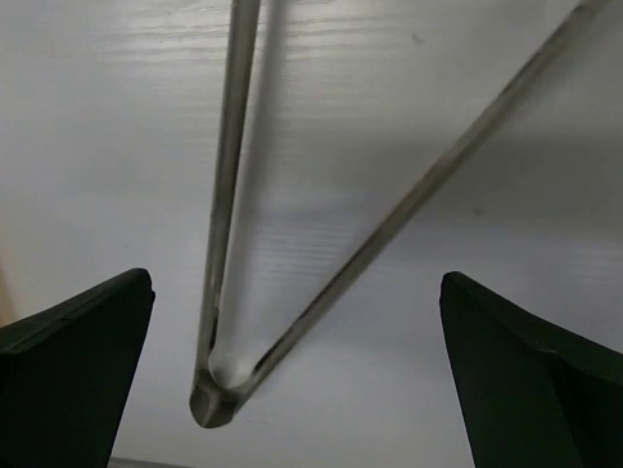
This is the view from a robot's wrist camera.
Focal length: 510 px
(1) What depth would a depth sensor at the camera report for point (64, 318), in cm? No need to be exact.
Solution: 10
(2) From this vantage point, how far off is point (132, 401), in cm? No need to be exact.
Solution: 24
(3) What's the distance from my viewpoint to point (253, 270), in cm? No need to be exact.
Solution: 20
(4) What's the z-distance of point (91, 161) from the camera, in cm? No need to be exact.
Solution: 20
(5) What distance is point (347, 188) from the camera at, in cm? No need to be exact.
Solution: 18
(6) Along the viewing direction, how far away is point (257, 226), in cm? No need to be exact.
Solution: 20
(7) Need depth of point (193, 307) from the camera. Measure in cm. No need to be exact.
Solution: 22
